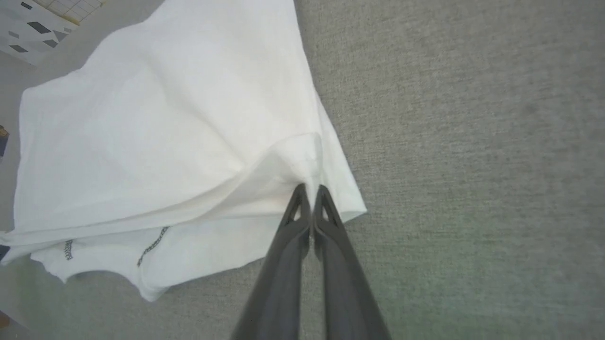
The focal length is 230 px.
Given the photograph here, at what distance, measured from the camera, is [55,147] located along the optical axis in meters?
0.209

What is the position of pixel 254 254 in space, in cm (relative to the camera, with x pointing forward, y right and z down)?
(12.1, -2.5, 4.5)

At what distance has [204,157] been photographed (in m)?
0.137

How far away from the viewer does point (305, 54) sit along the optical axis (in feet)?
0.424

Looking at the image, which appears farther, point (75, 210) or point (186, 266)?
point (75, 210)

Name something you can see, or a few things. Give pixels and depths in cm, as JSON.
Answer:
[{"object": "bunched fabric", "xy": [156, 137], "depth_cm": 15.6}]

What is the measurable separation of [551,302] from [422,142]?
0.069 metres

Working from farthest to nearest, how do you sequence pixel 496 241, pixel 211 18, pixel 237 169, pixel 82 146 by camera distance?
pixel 82 146
pixel 211 18
pixel 237 169
pixel 496 241

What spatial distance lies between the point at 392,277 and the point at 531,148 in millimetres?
71

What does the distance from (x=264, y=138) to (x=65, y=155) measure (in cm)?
20.6

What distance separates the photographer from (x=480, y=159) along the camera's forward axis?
88 millimetres

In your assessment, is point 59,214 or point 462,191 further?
point 59,214

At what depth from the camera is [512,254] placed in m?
0.079

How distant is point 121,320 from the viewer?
15.8cm

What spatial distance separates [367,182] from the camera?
0.104 metres

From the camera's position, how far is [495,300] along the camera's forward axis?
0.079 m

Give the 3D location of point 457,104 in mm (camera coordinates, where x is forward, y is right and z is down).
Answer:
(94, 64, -27)

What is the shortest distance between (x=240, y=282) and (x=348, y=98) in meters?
0.111
